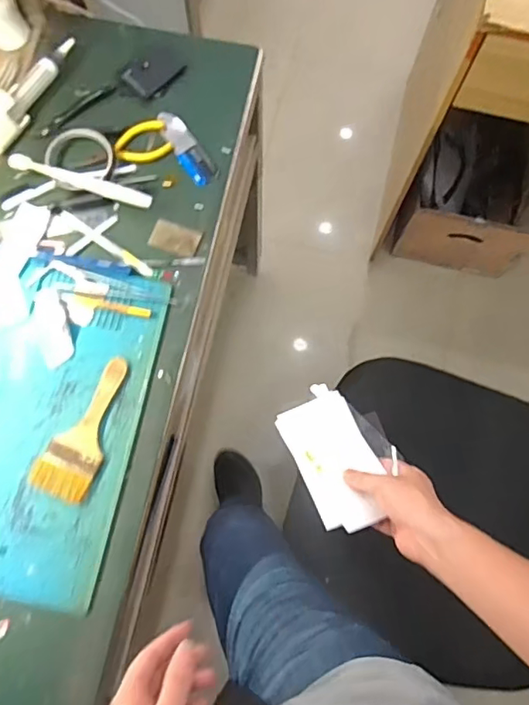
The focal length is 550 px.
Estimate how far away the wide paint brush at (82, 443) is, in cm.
62.6
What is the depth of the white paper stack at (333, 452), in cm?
62.5
